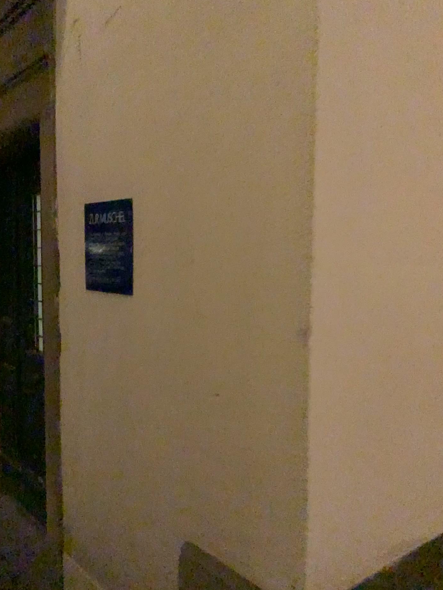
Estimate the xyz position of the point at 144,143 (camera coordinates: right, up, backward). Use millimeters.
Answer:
(-215, 420, -1389)

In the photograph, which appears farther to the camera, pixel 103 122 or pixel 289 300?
pixel 103 122

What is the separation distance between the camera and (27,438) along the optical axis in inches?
121

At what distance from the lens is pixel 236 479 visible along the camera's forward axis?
1182mm

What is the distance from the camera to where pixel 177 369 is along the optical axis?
52.1 inches

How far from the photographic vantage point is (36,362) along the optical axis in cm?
298

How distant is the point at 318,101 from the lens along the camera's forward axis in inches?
38.5

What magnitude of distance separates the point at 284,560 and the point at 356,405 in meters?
0.37

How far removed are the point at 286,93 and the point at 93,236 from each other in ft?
2.73

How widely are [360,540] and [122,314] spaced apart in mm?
872

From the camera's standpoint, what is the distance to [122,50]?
1441 mm

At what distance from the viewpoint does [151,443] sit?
1.43 meters

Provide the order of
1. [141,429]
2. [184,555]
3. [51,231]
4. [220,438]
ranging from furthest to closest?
[51,231], [141,429], [184,555], [220,438]

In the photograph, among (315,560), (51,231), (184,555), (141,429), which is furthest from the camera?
(51,231)

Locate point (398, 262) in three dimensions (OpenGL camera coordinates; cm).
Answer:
(41, 8, -118)

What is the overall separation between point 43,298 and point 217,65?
1.17m

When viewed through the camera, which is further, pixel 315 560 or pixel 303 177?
pixel 315 560

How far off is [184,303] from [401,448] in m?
0.65

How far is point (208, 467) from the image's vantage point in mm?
1257

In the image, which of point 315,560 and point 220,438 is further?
point 220,438

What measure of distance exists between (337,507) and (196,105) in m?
0.98

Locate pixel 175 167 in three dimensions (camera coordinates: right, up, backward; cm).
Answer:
(-12, 33, -129)

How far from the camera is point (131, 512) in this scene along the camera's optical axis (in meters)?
1.53
